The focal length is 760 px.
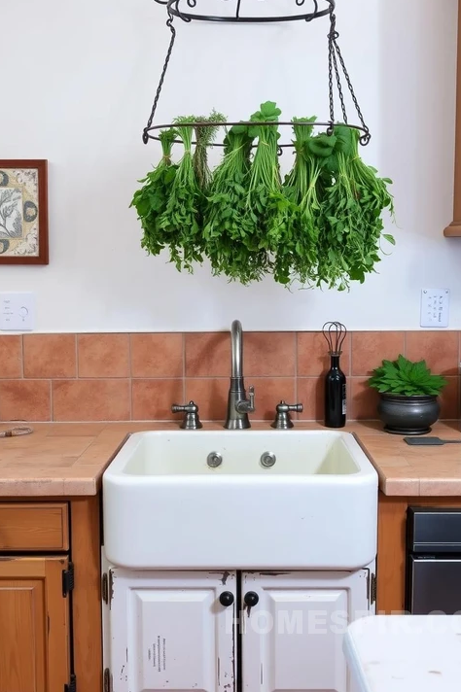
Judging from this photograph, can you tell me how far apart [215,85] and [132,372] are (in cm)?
92

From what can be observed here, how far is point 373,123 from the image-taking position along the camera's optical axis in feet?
7.63

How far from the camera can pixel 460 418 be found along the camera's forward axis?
2374mm

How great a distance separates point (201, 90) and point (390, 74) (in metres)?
0.58

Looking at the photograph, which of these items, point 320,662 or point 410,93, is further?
point 410,93

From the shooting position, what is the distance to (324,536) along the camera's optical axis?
179 cm

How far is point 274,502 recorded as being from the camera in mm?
1787

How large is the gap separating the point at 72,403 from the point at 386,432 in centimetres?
97

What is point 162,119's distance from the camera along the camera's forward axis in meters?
2.31

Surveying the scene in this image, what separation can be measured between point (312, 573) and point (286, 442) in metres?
0.46

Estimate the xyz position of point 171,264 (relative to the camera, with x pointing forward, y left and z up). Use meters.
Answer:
(2.36, 0.18, 0.25)

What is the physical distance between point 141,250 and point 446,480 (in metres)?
1.14

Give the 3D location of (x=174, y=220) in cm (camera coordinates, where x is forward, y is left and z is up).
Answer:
(182, 13, 30)

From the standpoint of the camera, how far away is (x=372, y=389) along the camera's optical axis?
239 cm

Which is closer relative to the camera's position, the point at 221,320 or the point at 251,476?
the point at 251,476

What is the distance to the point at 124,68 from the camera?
2.30m

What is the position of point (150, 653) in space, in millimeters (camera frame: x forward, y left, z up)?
(1861, 195, -747)

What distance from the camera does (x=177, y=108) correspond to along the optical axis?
2.31 metres

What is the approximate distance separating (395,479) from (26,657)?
100 cm

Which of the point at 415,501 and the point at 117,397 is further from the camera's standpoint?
the point at 117,397

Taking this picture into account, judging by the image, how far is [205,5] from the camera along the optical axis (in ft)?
7.50
